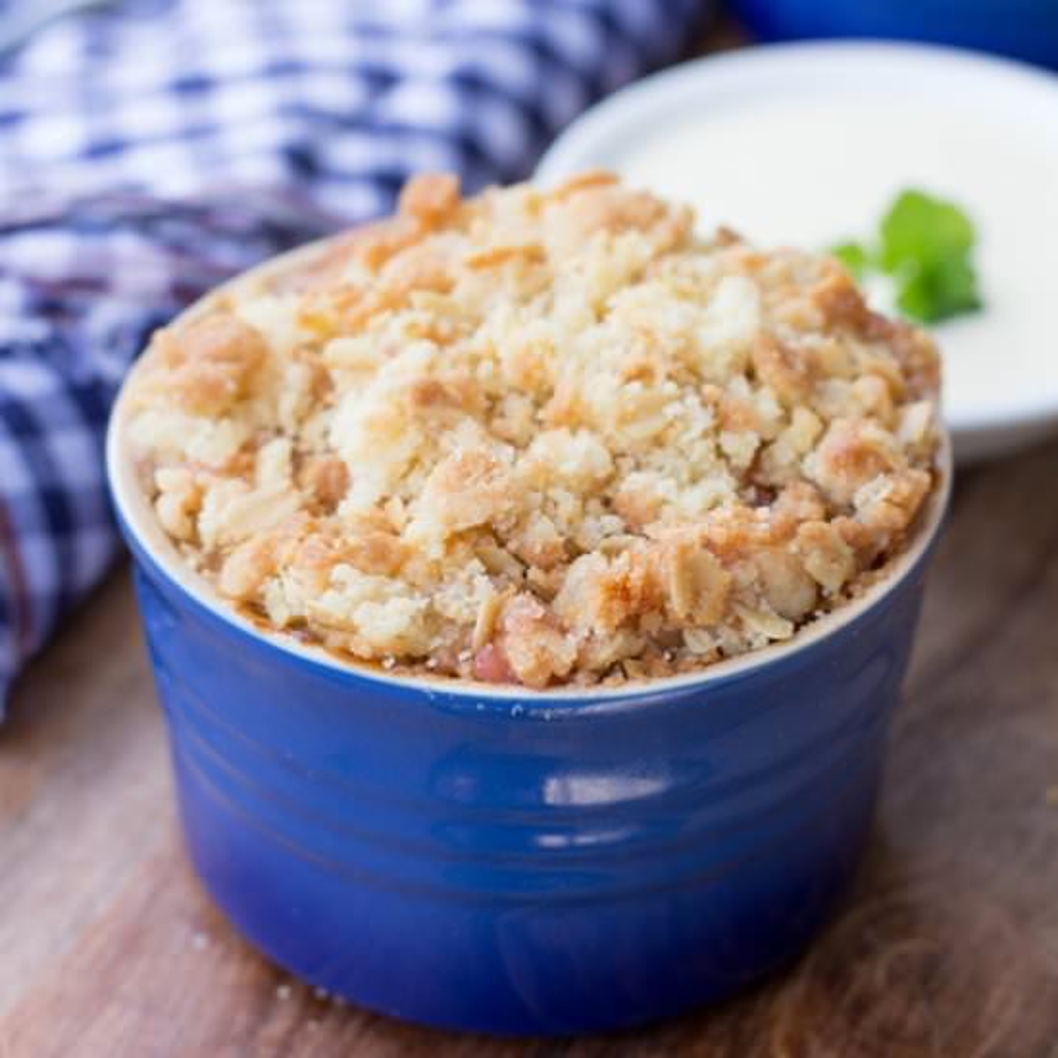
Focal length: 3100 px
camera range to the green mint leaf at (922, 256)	45.8 cm
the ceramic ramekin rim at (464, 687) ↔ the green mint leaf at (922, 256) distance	15.6 cm
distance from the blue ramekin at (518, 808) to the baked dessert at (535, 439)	4.2 cm
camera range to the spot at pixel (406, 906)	35.4 cm
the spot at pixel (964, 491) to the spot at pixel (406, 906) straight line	13.8 cm
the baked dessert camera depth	34.9 cm
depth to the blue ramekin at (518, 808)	34.0 cm
